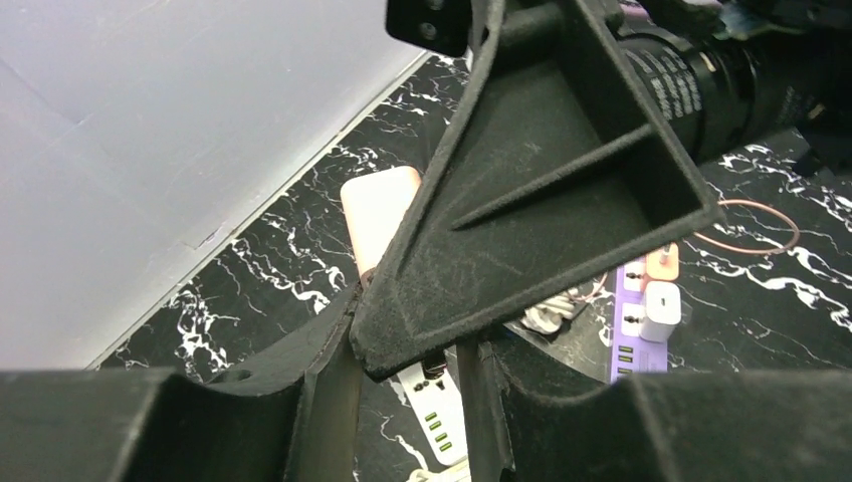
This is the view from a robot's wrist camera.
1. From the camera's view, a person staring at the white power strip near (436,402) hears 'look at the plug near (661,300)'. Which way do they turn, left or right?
right
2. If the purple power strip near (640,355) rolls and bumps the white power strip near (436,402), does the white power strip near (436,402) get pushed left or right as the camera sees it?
left
